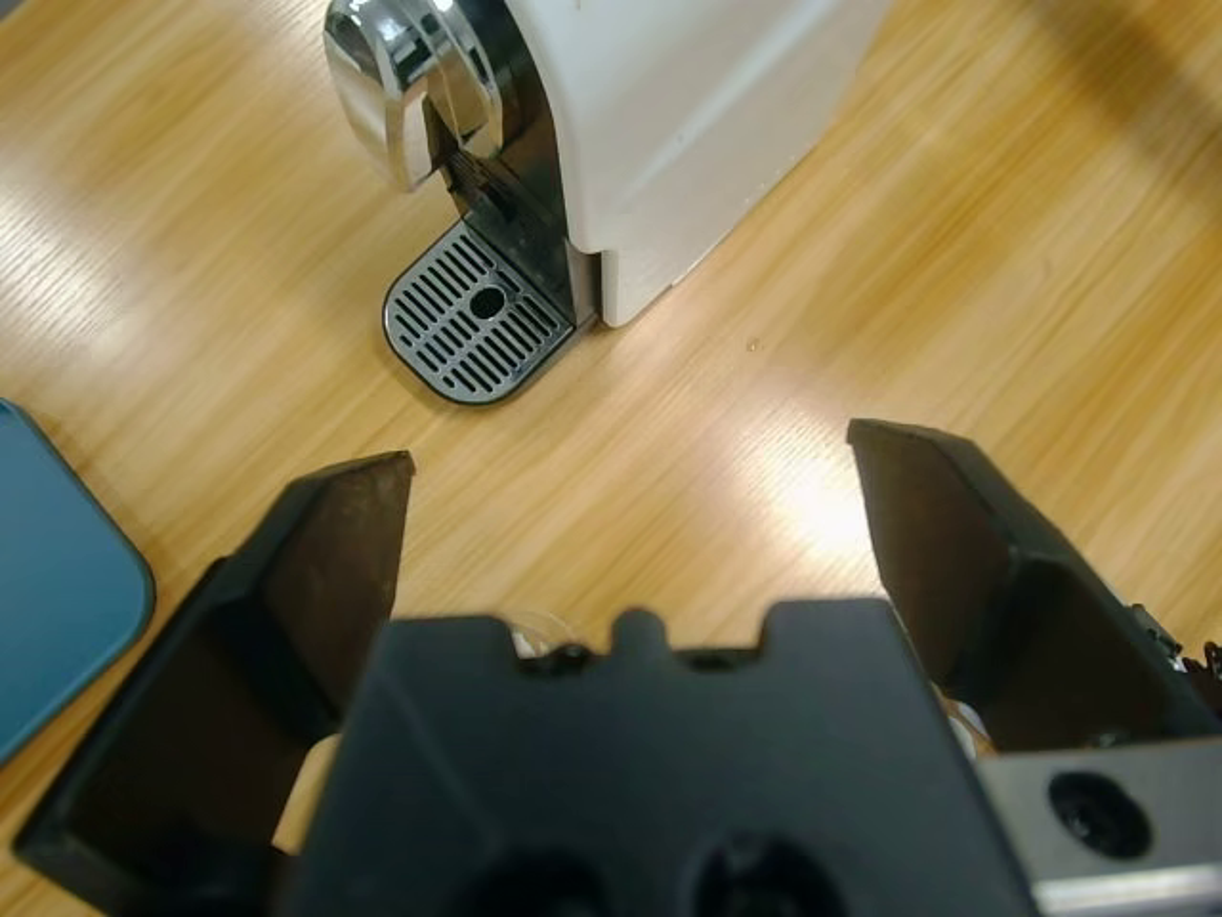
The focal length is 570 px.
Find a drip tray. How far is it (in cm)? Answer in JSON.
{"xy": [476, 325], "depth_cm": 29.3}
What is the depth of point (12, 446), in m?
0.297
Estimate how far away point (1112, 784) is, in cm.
4.7
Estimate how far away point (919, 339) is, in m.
0.328
